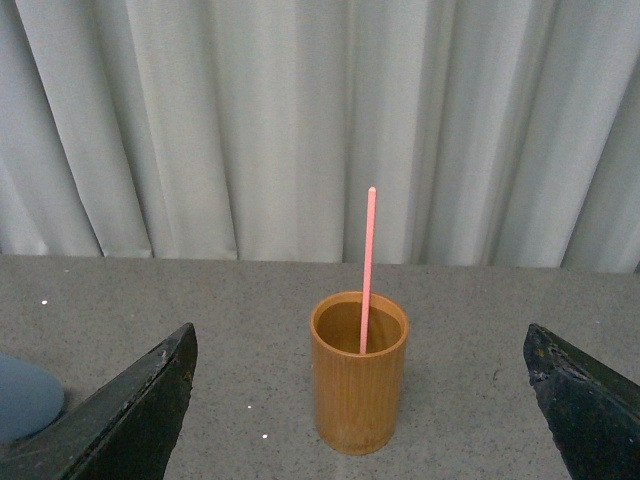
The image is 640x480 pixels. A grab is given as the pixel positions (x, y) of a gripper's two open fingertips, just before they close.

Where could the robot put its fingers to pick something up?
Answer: [[356, 211], [387, 237]]

